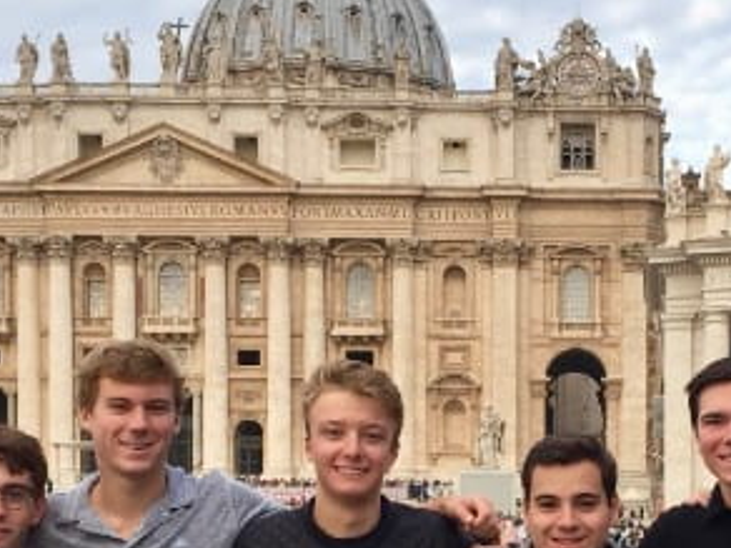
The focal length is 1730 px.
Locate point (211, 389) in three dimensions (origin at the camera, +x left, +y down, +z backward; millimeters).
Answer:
(6625, 5017, -76686)

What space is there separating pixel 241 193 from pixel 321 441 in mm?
71476

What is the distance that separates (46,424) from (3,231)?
348 inches

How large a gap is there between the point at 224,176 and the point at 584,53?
1734cm

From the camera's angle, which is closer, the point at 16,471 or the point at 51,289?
the point at 16,471

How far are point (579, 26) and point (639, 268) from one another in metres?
11.7

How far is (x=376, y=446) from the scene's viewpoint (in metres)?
5.90

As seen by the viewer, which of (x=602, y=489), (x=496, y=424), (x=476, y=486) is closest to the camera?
(x=602, y=489)

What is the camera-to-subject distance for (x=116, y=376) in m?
6.08

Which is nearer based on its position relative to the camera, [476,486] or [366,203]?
[476,486]

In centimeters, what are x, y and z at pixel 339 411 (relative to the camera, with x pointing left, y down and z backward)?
(9, 46, -589)

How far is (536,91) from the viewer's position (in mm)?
79206

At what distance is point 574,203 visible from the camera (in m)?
78.0

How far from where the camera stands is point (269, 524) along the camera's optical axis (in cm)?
604

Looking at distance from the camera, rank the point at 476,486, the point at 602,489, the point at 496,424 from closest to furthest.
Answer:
the point at 602,489 < the point at 476,486 < the point at 496,424

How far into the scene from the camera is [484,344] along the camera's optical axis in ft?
255

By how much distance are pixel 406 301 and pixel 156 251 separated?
1124 centimetres

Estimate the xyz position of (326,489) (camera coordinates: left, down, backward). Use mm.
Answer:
(128, 728, -5903)

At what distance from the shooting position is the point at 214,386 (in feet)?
252

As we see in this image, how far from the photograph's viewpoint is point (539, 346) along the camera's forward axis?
7805cm

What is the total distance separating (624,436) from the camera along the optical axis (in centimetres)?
7560

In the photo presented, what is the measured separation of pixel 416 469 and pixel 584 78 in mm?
19405

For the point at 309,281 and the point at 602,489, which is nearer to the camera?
the point at 602,489
